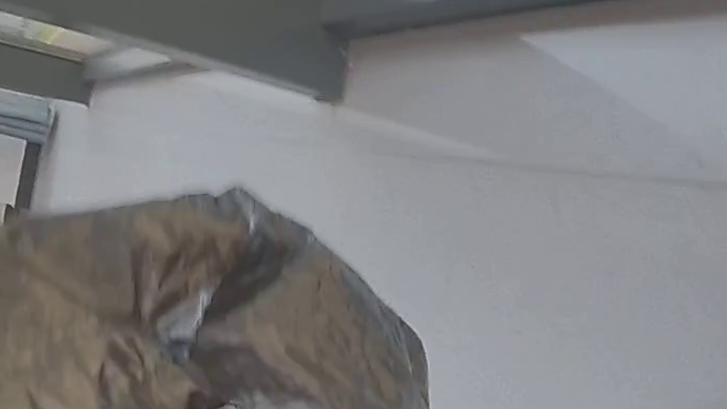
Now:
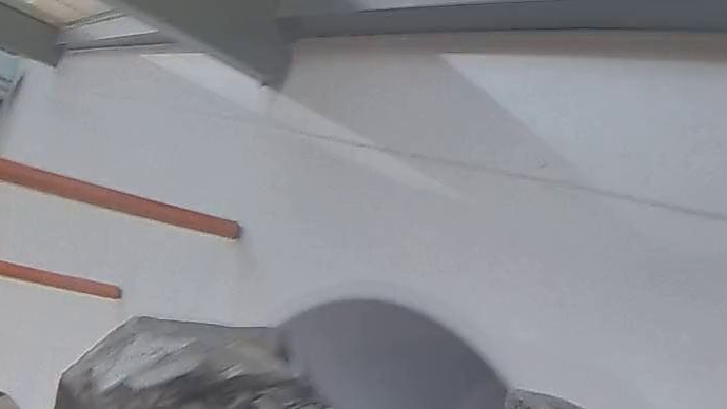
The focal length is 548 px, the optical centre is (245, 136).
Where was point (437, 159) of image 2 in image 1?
[557, 168]
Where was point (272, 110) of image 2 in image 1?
[336, 128]
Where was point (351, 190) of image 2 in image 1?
[452, 215]
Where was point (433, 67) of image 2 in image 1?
[528, 55]
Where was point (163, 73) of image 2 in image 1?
[209, 94]
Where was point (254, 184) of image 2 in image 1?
[331, 217]
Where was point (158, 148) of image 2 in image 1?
[212, 182]
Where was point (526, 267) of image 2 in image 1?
[695, 293]
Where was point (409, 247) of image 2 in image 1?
[539, 280]
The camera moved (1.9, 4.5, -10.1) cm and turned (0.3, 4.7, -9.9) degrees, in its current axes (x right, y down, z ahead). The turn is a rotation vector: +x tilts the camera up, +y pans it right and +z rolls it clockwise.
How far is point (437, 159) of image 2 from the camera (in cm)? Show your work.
In image 1: (557, 168)
Lens distortion: too large to triangulate
Depth ≈ 52.3 cm
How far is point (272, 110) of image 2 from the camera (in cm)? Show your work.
In image 1: (336, 128)
Lens distortion: small
Without the rotation = (336, 128) rotated by (-0.3, -4.7, 9.9) degrees = (290, 143)
Shift in y = 143 − 110 = 33 px
Pixels from centre = 143 − 136 = 7 px
Depth = (focal length × move down − pixels from centre × move ahead) / shift = (548 × 4.5 − 7 × (-10.1)) / 33 = (2466 − (-70.7)) / 33 = 2536.7 / 33 = 76.9 cm
